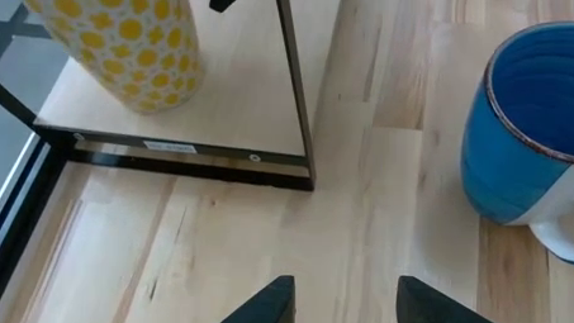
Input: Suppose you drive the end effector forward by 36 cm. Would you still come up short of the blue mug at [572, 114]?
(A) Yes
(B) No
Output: (B)
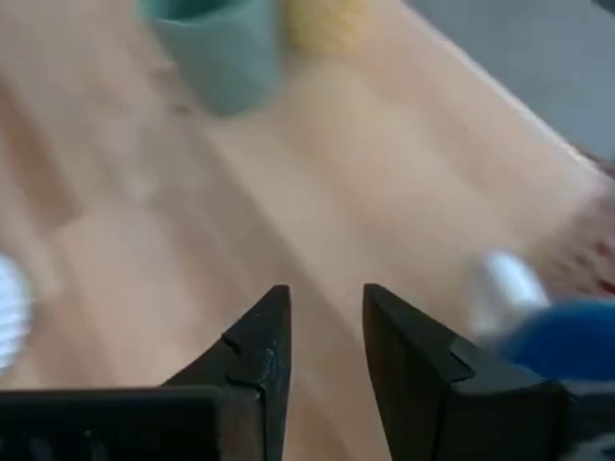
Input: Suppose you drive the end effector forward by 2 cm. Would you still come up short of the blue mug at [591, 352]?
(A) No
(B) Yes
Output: (B)
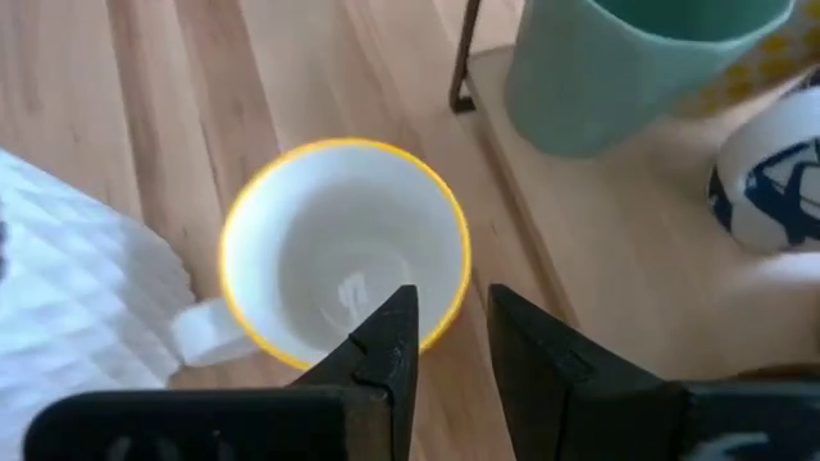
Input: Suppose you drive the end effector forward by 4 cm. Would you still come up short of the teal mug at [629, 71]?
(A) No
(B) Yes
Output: (B)
